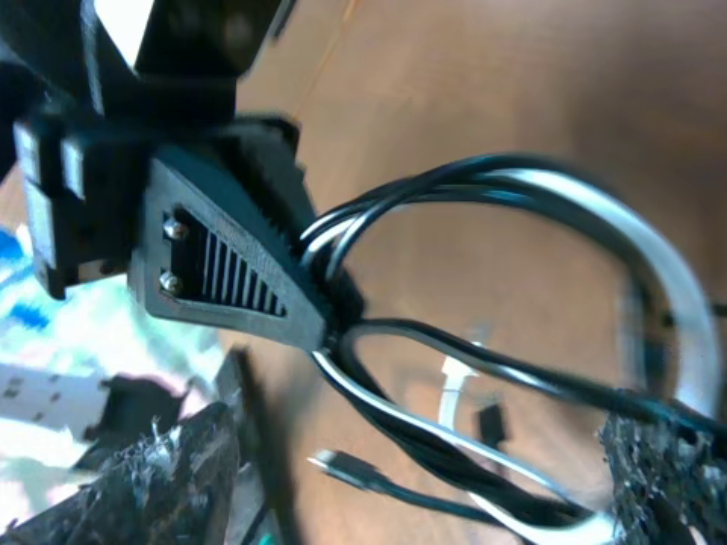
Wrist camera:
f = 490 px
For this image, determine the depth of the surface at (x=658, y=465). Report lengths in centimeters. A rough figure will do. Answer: Depth: 8 cm.
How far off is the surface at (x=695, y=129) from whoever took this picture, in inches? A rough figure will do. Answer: The camera is 9 in from the surface at (x=695, y=129).
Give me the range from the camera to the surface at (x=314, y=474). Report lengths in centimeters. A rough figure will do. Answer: That's 44 cm.
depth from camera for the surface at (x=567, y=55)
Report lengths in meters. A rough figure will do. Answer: I'd estimate 0.35 m.
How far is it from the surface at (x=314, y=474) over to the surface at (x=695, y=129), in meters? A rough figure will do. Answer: They're about 0.39 m apart.
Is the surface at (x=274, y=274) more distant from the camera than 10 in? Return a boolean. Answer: false
